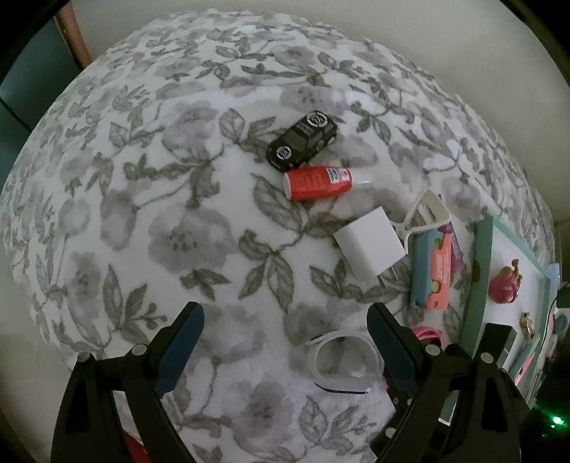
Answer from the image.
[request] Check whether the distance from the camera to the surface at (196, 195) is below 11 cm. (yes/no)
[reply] No
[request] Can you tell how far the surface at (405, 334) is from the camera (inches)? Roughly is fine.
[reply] 3 in
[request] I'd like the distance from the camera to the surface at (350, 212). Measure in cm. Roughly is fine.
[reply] 18 cm
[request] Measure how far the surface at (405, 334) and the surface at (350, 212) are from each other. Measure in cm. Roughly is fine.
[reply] 12 cm
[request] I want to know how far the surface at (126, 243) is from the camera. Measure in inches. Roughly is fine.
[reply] 6 in
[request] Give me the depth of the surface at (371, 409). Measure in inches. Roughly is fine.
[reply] 6 in
